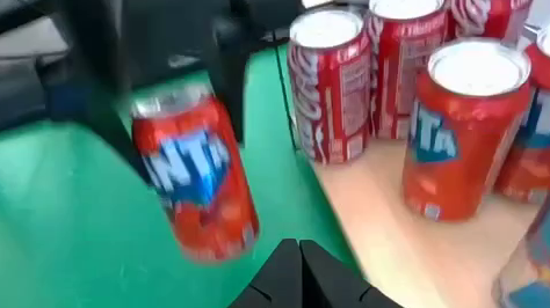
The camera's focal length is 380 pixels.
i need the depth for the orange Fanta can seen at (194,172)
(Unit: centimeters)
23
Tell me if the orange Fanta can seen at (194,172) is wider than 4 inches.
no
